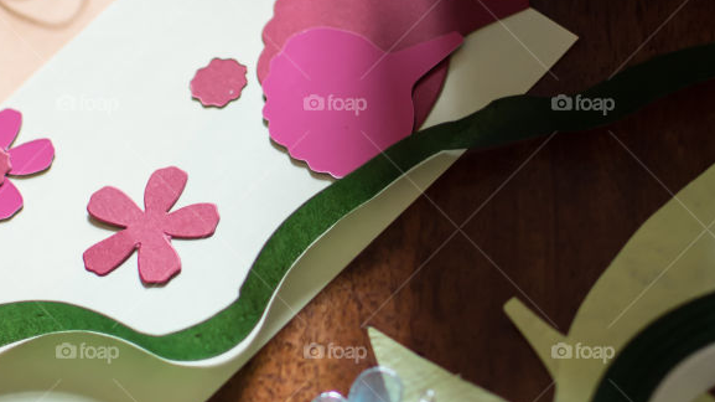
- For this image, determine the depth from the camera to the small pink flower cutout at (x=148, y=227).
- Depth: 56.0 cm.
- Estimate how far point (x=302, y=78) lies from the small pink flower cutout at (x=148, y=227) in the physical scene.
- It comes to 6.1 cm.
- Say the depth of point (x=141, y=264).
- It's about 55.4 cm away.
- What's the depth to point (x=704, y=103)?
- 54.4 cm from the camera.
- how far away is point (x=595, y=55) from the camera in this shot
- It's about 56.2 cm away.
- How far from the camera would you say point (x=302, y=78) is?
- It's 58.0 cm away.
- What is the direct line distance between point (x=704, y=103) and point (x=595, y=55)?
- 3.4 cm or so.
